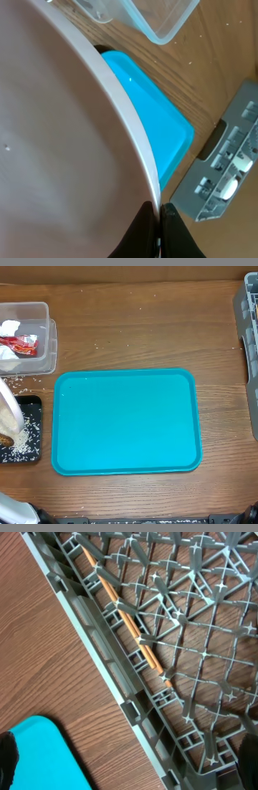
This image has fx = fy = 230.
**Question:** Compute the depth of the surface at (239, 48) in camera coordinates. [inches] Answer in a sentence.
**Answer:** It's 22.7 in away.

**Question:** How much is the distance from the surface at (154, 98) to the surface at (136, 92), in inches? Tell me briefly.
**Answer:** Best guess: 2.0 in.

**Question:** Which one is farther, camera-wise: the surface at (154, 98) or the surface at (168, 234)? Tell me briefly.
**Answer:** the surface at (154, 98)

